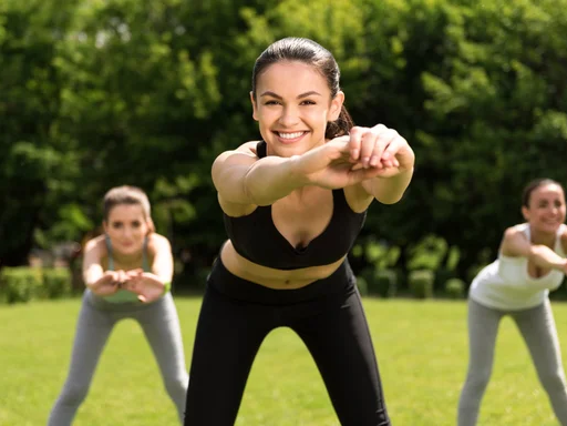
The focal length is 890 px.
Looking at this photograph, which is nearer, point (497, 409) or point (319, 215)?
point (319, 215)

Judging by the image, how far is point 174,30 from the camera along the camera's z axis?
121 feet

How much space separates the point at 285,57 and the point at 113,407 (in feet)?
23.8

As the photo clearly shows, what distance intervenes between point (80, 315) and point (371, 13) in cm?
2857

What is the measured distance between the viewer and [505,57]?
98.4ft

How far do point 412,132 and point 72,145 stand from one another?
1447cm

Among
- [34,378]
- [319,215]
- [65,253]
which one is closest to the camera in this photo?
[319,215]

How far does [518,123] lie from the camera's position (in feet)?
97.0

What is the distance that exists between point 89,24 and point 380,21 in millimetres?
12705

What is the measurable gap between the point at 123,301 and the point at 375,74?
27179 mm

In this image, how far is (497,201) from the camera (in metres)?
29.0

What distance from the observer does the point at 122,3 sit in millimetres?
36939

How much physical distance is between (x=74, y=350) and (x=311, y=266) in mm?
3447

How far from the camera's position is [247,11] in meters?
32.3

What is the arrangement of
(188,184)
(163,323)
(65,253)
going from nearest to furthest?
(163,323), (188,184), (65,253)

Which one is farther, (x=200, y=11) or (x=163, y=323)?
(x=200, y=11)

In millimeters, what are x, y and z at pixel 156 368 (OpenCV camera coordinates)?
(-1916, 2352, 13449)

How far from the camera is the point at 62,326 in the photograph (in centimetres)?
2045

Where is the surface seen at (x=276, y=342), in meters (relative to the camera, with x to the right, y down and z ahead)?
(-0.13, 2.42, 16.68)

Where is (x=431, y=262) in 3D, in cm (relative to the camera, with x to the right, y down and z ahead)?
(813, 271, 4874)

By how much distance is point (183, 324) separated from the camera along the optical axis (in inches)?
781

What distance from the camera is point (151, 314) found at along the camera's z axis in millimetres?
7328
